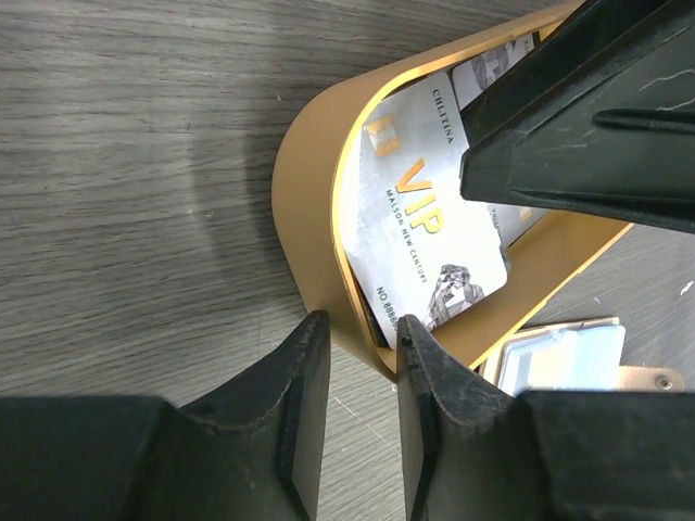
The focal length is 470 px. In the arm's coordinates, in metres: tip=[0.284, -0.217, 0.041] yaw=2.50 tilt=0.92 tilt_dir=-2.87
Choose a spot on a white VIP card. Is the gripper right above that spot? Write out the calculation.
White VIP card: at (420, 238)
Going straight down, the gripper lands at: (314, 301)
Offset right in the picture ≈ 0.027 m
Offset up in the picture ≈ 0.024 m
Picture right, in the arm's axes = (cos(yaw), sin(yaw)) = (cos(2.50), sin(2.50)) = (-0.801, 0.598)
Picture up, in the arm's axes = (-sin(yaw), cos(yaw)) = (-0.598, -0.801)
Move = offset right × picture right + offset up × picture up = 0.027 × (-0.801, 0.598) + 0.024 × (-0.598, -0.801) = (-0.036, -0.003) m
Target = tip + move = (0.284, -0.217) + (-0.036, -0.003) = (0.248, -0.220) m
Distance to move = √((-0.036)² + (-0.003)²) = 0.036 m
Lined up (within 0.02 m)? 0.036 ≥ 0.02, so no
